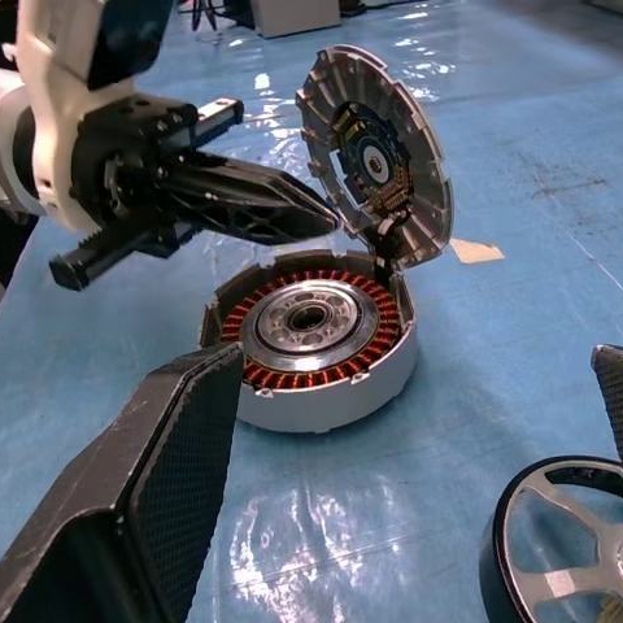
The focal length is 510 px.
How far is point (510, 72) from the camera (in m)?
0.53
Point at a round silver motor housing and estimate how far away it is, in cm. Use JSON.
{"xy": [325, 408], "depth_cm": 19.0}
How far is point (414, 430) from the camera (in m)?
0.20
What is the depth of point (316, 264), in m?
0.25
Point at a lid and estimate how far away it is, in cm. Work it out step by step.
Position in the image: (369, 135)
Edge pixels: (317, 62), (438, 255)
Apparent size = √((438 − 317)² + (255 − 62)²) = 228 px
True size ≈ 8.7 cm
Depth = focal length × true size ÷ apparent size = 510 × 8.7 ÷ 228 = 19.5 cm
